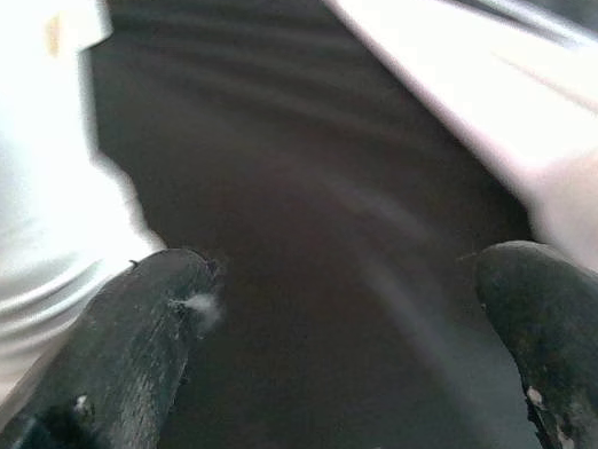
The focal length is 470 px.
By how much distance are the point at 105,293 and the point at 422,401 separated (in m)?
0.10

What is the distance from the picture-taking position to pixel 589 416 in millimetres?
63

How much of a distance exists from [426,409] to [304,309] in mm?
54

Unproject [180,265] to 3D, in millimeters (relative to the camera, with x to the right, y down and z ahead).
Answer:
(-22, 8, 87)

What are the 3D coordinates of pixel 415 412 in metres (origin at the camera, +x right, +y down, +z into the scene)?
(0.035, 0.057, 0.138)

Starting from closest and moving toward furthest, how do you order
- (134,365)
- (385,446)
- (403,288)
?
(134,365)
(385,446)
(403,288)

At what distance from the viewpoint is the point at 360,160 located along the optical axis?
0.25 m

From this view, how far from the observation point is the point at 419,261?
0.19 m

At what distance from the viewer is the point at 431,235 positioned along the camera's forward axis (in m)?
0.20

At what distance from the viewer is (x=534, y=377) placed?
0.07 meters

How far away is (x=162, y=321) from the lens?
0.07 meters

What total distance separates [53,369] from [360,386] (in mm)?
104

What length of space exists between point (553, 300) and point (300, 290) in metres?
0.11

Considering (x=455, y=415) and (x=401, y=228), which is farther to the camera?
(x=401, y=228)

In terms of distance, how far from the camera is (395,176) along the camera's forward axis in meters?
0.24

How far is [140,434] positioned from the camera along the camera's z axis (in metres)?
0.07

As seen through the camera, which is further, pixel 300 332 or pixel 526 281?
pixel 300 332

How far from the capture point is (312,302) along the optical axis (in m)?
0.17

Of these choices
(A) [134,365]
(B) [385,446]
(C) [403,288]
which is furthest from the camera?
(C) [403,288]

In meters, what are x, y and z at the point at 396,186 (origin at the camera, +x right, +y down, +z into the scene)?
(0.050, -0.019, 0.233)

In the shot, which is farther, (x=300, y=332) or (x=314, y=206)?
(x=314, y=206)

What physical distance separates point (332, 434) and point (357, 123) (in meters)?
0.20
